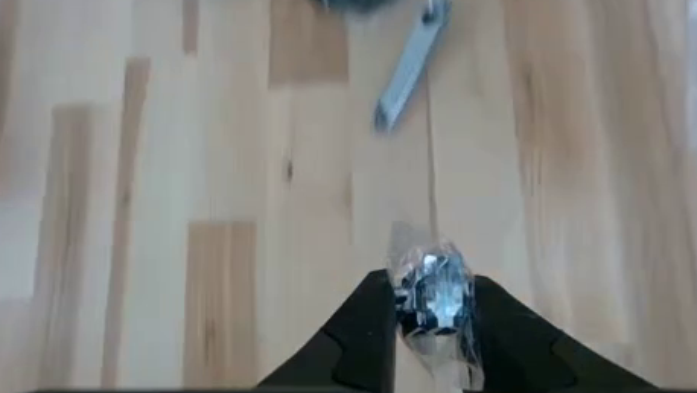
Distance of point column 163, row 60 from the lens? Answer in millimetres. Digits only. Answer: 300
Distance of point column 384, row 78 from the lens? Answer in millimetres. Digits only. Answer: 275
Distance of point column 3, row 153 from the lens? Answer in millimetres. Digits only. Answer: 302
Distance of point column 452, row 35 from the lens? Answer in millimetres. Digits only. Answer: 275
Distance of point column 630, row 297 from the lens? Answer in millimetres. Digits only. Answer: 228
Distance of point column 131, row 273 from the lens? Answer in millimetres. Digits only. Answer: 272
